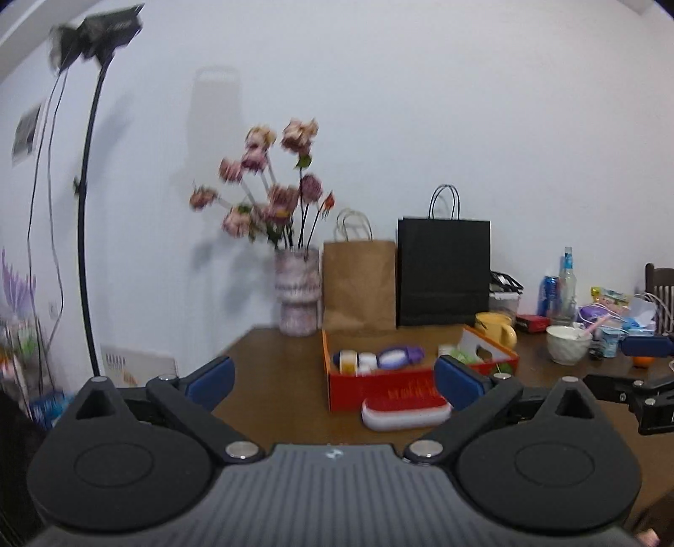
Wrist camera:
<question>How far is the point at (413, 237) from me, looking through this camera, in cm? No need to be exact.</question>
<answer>81 centimeters</answer>
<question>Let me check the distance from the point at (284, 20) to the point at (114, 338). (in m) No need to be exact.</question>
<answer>1.41 meters</answer>
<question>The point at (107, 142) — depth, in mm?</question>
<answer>954 millimeters</answer>
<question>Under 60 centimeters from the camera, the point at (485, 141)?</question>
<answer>no</answer>
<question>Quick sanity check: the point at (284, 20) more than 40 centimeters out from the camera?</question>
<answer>yes</answer>
